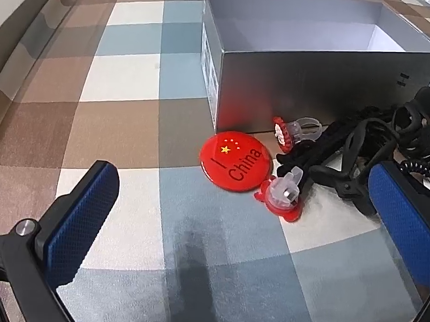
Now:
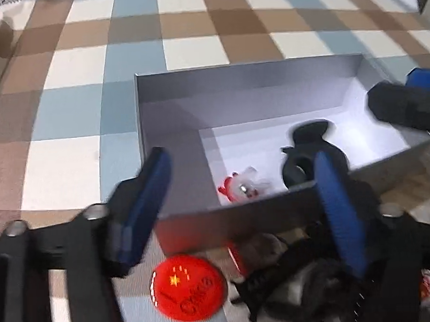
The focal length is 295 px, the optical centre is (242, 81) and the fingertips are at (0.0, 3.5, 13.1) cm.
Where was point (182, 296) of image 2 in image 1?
[231, 163]
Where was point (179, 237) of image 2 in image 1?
[231, 110]
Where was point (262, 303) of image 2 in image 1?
[305, 171]
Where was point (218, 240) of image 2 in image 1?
[267, 117]
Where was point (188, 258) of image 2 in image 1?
[239, 134]
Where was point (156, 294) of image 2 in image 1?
[205, 161]
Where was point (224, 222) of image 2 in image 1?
[272, 84]
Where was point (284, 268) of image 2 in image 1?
[325, 141]
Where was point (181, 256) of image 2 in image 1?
[233, 132]
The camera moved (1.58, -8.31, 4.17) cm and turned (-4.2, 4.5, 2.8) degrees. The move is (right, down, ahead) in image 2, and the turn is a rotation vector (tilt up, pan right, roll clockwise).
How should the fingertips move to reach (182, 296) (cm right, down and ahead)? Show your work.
Same point in image 1: (231, 163)
Lens distortion: too large to triangulate
Depth by eye ≈ 12.9 cm
Right of the camera ≈ -3.4 cm
Down from the camera ≈ 12.0 cm
From the fingertips = (right, down, depth) − fingertips = (-3.4, 12.0, 12.9) − (0.0, 3.5, 13.1) = (-3.4, 8.5, -0.2) cm
Would closing now pinch that exact spot? no
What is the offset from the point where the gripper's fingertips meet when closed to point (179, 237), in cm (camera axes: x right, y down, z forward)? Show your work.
Same point in image 1: (231, 110)
Lens distortion: too large to triangulate
Depth by eye ≈ 13.1 cm
Right of the camera ≈ -3.2 cm
Down from the camera ≈ 7.9 cm
From the fingertips = (right, down, depth) − fingertips = (-3.2, 7.9, 13.1) − (0.0, 3.5, 13.1) = (-3.2, 4.4, 0.0) cm
Would closing now pinch that exact spot? no
